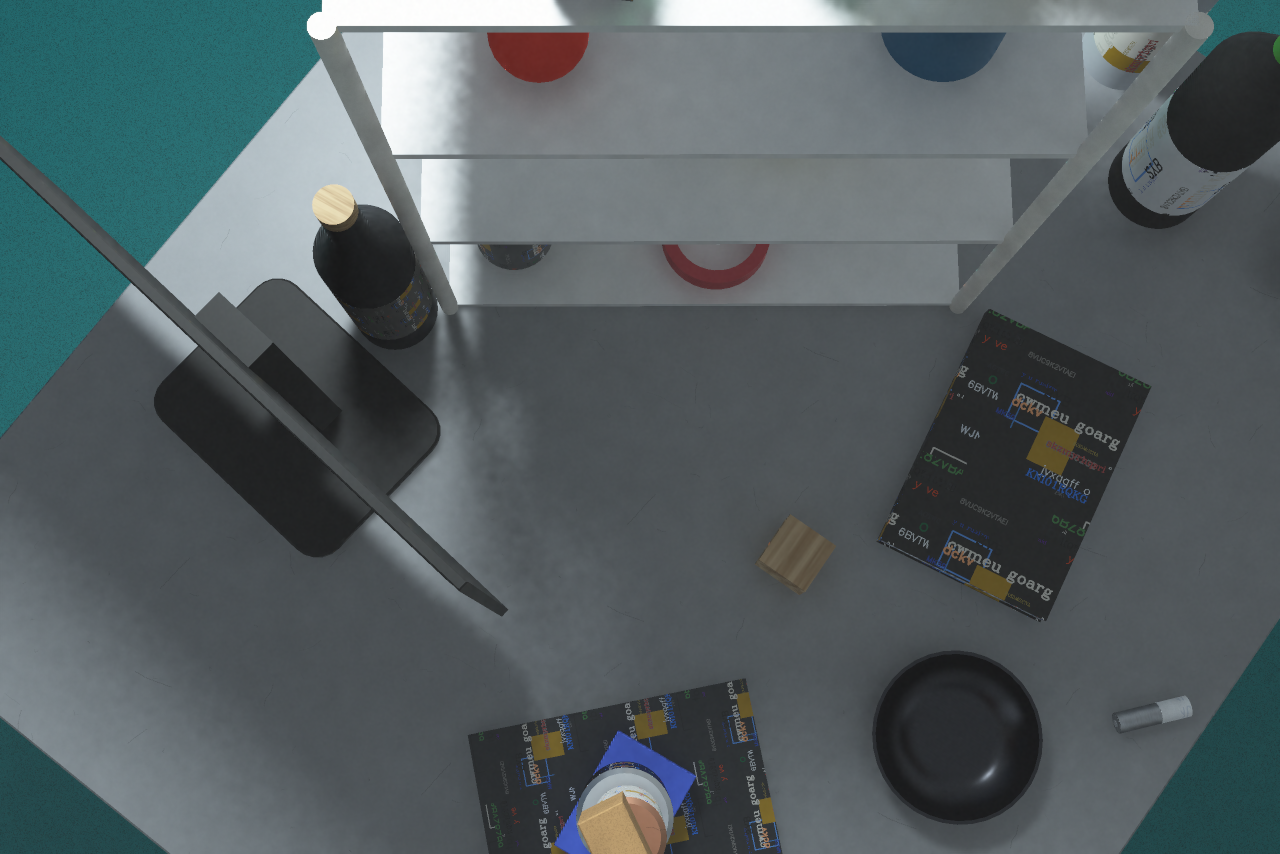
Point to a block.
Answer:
(795,555)

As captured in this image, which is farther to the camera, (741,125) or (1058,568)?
(1058,568)

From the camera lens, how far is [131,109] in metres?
2.237

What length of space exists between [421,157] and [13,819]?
57.70 inches

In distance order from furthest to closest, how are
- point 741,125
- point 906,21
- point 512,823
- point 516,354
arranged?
point 516,354
point 512,823
point 741,125
point 906,21

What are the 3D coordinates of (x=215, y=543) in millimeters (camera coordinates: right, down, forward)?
(-375, 103, 1341)

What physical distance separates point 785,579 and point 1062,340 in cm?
34.3

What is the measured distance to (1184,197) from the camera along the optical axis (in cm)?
131.2

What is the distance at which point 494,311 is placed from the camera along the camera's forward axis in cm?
137.9

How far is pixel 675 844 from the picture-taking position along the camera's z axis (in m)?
1.288

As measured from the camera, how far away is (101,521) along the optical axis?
1.343 m

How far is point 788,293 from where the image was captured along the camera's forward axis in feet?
4.513

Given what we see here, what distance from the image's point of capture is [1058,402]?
134.9 cm

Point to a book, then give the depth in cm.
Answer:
(1014, 465), 133.9 cm

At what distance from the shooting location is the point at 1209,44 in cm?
227.0

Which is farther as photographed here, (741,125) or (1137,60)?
(1137,60)

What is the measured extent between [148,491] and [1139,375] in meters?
0.896

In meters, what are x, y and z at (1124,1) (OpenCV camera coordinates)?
(0.257, -0.225, 0.803)

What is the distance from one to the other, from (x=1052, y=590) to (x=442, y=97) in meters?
0.688
